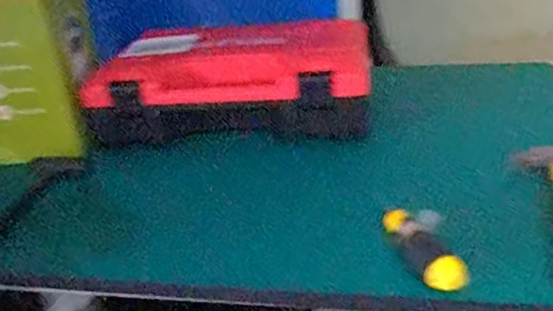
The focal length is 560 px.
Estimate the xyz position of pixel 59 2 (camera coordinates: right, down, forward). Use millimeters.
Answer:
(-252, -178, 646)

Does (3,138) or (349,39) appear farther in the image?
(3,138)

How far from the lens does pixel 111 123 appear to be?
25.80 inches

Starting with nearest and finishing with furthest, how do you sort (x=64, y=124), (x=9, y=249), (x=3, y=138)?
(x=9, y=249) < (x=3, y=138) < (x=64, y=124)

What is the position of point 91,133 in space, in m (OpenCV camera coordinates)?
(-0.219, -0.027, 0.656)

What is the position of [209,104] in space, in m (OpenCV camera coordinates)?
(-0.083, -0.064, 0.692)

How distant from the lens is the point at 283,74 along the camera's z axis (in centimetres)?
72.0

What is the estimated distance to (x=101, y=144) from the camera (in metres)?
0.660

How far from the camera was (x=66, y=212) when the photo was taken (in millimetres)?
651

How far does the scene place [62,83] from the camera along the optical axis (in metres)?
0.767

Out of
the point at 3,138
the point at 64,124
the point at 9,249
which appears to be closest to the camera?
the point at 9,249

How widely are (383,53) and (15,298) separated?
838 mm

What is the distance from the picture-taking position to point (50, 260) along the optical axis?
672mm

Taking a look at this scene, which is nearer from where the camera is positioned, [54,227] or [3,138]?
[54,227]

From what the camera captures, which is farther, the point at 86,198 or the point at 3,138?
the point at 3,138

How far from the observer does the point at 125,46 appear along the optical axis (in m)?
0.805

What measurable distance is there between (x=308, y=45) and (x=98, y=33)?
0.282m

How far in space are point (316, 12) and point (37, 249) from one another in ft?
1.915

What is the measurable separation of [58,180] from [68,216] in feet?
0.148

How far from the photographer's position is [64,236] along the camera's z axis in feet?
2.188

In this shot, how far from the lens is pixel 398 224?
0.494 m

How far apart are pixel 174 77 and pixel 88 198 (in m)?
0.178

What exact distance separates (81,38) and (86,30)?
12 millimetres
